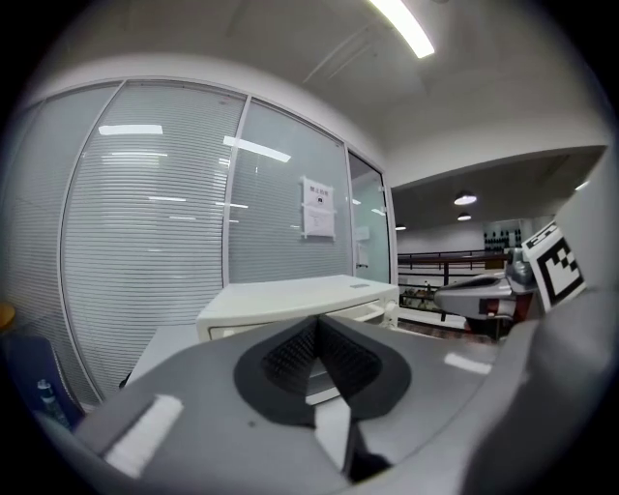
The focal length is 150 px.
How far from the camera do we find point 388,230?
1.910 metres

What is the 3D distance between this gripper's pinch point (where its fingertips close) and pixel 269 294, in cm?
22.9

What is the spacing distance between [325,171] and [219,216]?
0.952 m

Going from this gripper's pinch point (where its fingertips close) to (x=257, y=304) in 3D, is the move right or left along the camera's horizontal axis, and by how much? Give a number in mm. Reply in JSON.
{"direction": "left", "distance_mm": 103}

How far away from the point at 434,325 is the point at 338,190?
79.58 inches

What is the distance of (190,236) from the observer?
628 millimetres

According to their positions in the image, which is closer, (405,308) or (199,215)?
(199,215)

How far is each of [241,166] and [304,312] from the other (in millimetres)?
939

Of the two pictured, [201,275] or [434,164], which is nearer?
[201,275]

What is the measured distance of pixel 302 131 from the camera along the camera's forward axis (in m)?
1.090

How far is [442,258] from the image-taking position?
1.507m

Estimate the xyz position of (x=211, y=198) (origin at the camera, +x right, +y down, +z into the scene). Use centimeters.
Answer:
(-54.8, -26.7, 69.5)

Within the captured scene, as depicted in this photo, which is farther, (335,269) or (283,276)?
(335,269)

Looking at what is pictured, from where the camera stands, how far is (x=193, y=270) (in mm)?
631

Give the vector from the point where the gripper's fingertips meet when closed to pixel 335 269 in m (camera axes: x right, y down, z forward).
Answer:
(0.202, 0.138, 1.100)

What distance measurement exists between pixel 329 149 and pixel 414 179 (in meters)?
1.350

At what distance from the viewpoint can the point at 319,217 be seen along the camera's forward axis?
1129mm

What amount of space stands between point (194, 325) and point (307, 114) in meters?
1.859

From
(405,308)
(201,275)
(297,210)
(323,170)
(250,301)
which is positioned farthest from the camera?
(405,308)

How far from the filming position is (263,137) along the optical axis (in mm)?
886

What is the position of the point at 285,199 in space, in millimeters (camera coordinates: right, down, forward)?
(-170, -328, 976)

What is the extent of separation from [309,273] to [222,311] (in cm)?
87.7

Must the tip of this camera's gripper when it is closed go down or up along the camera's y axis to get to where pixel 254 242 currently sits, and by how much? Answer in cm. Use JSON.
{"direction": "up", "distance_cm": 8.1}

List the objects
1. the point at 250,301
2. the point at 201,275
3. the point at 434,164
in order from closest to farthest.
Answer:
the point at 250,301
the point at 201,275
the point at 434,164

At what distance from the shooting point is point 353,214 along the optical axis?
136.7 centimetres

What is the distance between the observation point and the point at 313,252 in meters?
1.089

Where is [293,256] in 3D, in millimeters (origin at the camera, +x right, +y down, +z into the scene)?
(-115, 68, 988)
